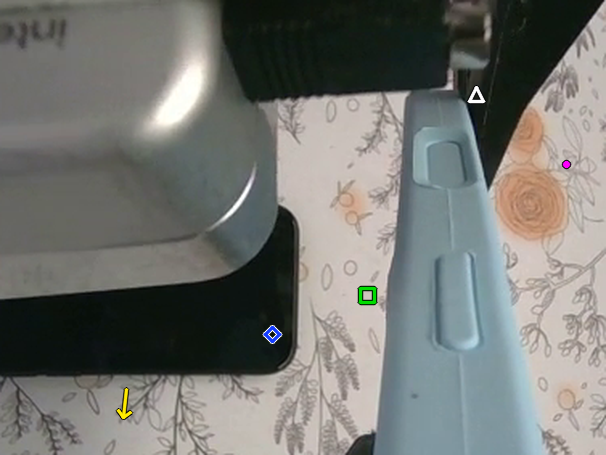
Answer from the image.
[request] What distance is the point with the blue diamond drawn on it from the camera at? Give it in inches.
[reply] 11.3
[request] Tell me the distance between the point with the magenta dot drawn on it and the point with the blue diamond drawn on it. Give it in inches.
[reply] 6.8
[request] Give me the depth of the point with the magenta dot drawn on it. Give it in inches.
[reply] 13.5
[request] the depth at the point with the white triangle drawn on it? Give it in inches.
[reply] 5.2
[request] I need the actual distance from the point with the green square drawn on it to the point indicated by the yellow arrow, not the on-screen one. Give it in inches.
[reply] 4.2
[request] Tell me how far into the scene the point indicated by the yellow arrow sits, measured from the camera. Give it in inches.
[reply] 10.9
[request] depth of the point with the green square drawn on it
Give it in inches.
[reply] 12.0
